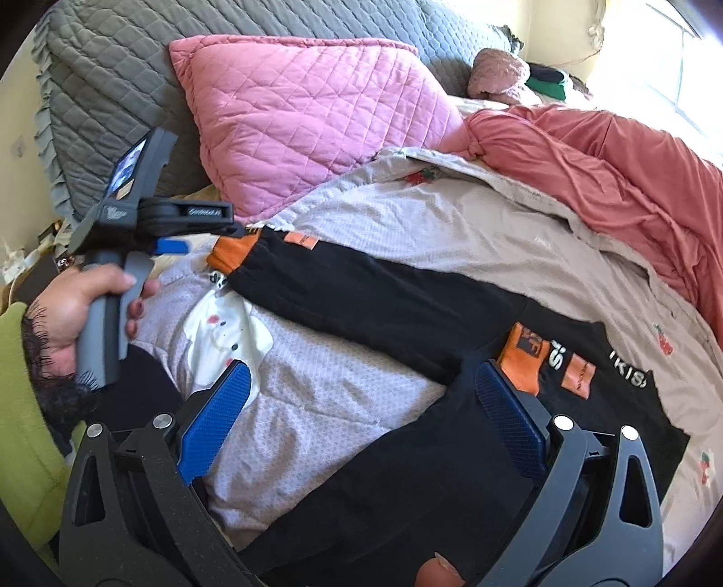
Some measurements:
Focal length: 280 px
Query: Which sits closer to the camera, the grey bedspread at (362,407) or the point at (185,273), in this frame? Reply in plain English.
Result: Of the grey bedspread at (362,407) and the point at (185,273), the camera is closer to the grey bedspread at (362,407).
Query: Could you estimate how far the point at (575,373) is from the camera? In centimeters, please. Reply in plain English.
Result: The range from the camera to the point at (575,373) is 23.2 centimetres.
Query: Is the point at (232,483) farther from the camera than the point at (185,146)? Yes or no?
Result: No
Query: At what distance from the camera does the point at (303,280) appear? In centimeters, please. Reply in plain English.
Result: From the lens, the point at (303,280) is about 30.5 centimetres away.
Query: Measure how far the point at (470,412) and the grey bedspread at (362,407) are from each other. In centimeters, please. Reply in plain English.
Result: The actual distance between the point at (470,412) and the grey bedspread at (362,407) is close to 9.4 centimetres.
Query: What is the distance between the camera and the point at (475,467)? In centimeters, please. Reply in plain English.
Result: The estimated depth of the point at (475,467) from the camera is 17.5 centimetres.
